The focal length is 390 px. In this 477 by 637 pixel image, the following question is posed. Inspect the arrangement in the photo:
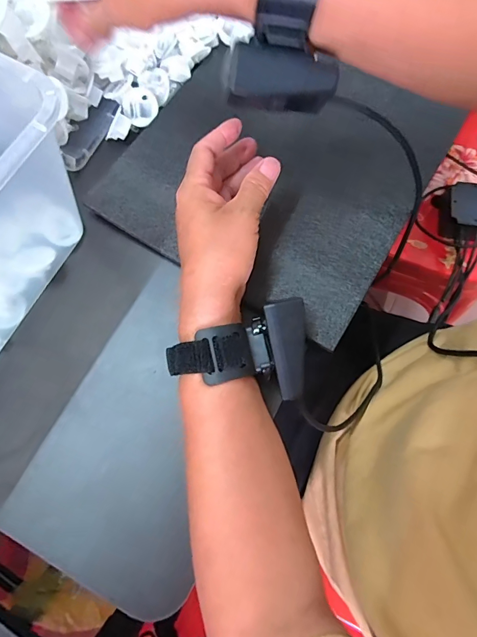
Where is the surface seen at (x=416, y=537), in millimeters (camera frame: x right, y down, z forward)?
(99, 121, 219)

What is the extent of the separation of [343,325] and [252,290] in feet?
0.256

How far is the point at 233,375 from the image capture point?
0.246m

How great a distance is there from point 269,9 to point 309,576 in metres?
0.337

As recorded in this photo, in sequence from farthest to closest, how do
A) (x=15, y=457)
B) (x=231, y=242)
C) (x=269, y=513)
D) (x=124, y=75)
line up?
(x=124, y=75), (x=15, y=457), (x=231, y=242), (x=269, y=513)

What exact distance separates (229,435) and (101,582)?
0.469 feet

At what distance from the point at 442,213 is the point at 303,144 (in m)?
0.427

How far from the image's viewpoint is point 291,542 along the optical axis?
23.7 centimetres

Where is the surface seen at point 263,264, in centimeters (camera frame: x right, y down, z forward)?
(2.1, -4.5, 32.8)

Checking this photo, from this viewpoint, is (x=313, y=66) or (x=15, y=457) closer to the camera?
(x=313, y=66)

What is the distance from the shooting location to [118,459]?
296 mm

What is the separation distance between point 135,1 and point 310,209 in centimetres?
19.1

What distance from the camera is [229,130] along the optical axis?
30.5 centimetres

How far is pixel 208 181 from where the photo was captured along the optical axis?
286mm

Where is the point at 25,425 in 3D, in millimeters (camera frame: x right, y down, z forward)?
(-163, 82, 301)

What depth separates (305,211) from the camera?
340mm

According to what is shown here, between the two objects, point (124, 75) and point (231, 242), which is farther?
point (124, 75)

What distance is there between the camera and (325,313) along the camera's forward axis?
310mm

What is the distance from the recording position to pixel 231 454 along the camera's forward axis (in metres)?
0.237

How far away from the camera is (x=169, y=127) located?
37.8 cm

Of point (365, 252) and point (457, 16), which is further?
point (365, 252)

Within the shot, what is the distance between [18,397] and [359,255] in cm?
29.8

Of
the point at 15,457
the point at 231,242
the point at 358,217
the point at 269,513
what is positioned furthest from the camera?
the point at 358,217
